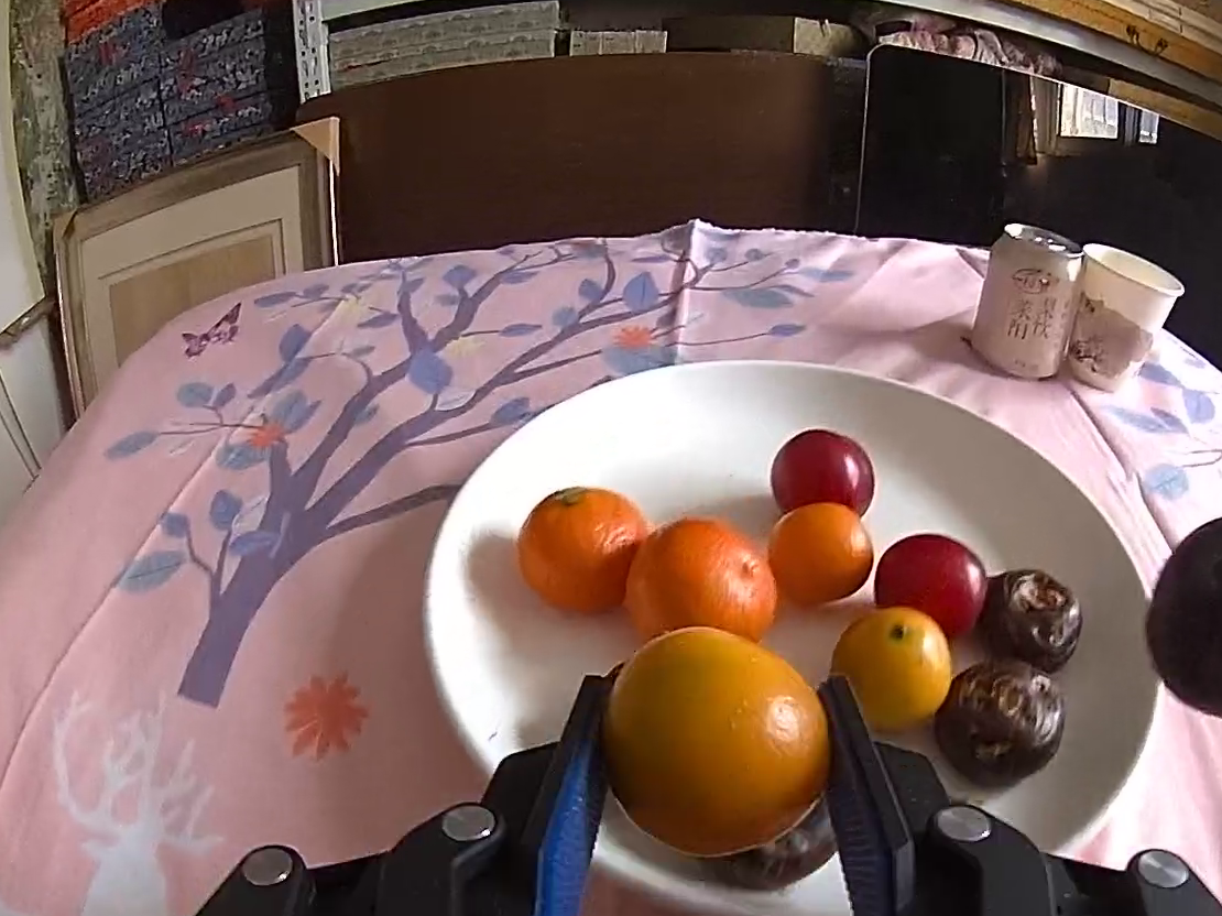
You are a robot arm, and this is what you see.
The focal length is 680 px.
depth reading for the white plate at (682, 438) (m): 0.30
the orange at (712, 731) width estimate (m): 0.04
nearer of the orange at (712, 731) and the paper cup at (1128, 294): orange
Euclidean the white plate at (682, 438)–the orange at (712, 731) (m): 0.22
